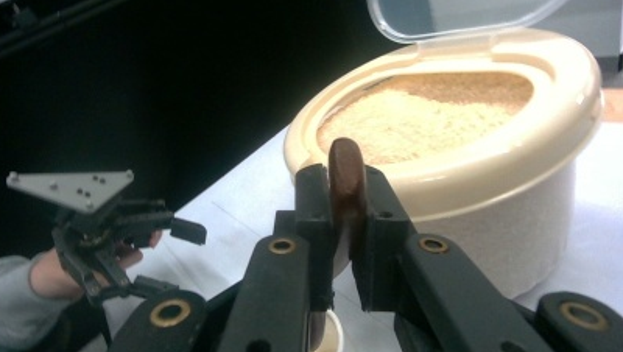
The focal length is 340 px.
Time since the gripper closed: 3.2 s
(1) Which of the point at (508,112) and the grain at (419,114) is at the front, depth-wise?
Solution: point at (508,112)
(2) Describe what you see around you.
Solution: Your black gripper jaws are holding a brown, rounded object in front of a cream-rimmed tub filled with pale tan grains. The tub stands on a white surface, and part of a small pale container shows beneath your jaws. On the left, a person's hand is by another black mechanical device with a grey plate, against a dark background.
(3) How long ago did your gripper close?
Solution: 3.2 seconds ago
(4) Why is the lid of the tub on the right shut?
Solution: It isn't shut; the clear lid is flipped up and open.
(5) How far are the point at (156,175) and the grain at (419,114) from each other (centimeters)?
Solution: 111.1
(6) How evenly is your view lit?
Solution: Unevenly, with a bright tabletop and tub against a nearly black background.
